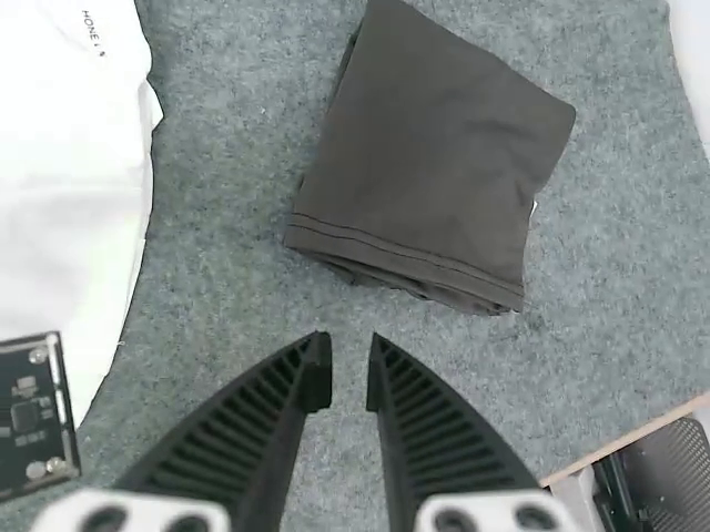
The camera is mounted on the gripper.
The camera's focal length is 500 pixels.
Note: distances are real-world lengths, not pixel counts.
1. how far apart point [538, 114] and point [348, 289]
Spell it out.
seventeen centimetres
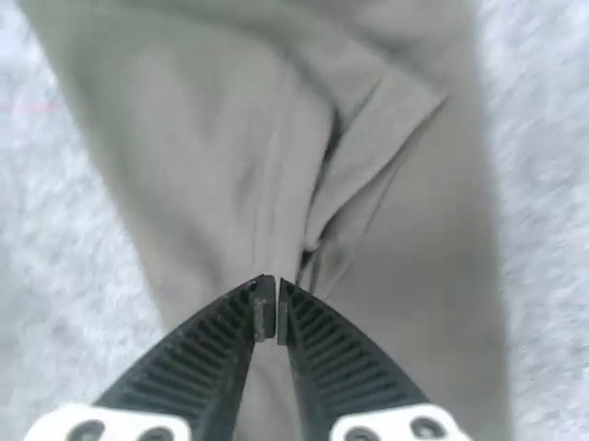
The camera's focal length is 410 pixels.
2. how far apart point [464, 420] and point [65, 390]
Spell it out.
twenty centimetres
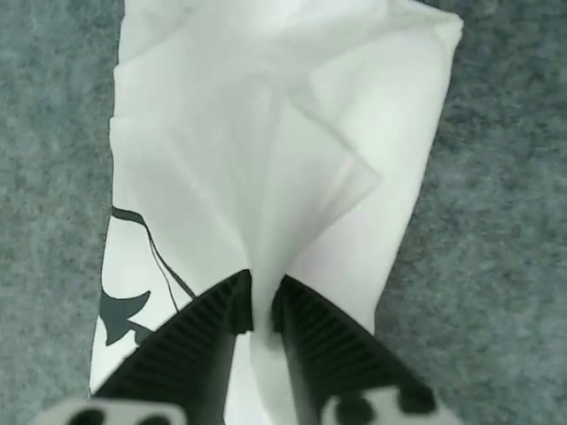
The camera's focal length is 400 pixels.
3. how far apart point [447, 231] and point [452, 22]
Spell it out.
seven centimetres
